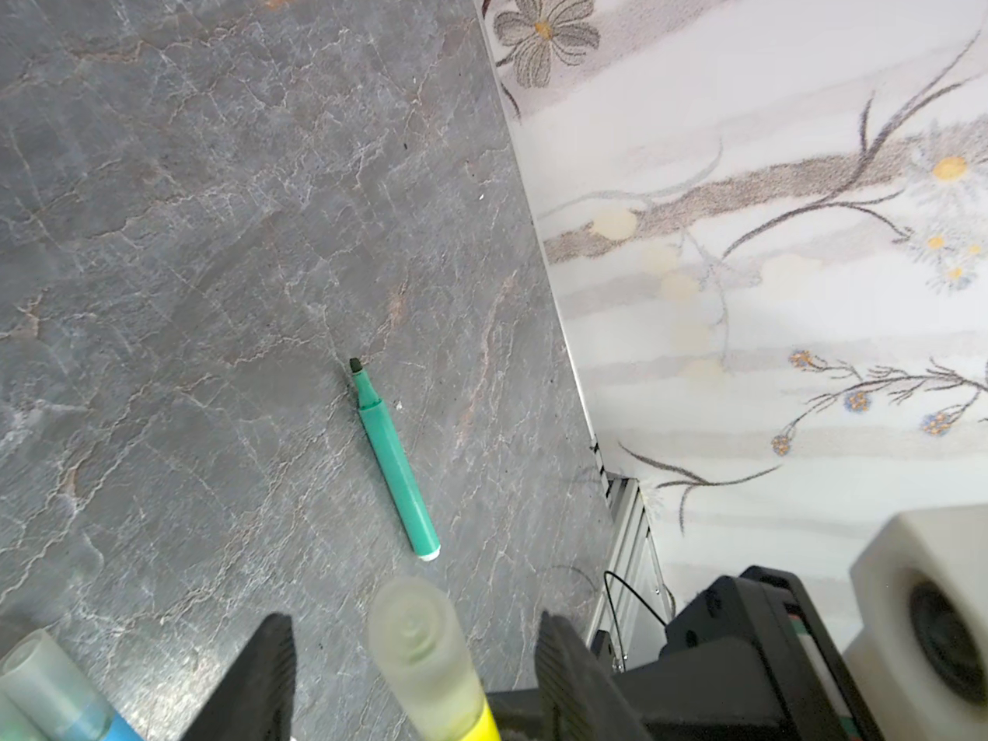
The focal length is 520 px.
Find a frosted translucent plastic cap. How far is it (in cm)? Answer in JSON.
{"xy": [36, 672], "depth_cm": 15.4}
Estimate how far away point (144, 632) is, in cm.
18.8
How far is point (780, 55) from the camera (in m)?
0.452
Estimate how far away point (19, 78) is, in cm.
17.7
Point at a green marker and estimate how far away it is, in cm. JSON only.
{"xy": [374, 413], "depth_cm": 28.1}
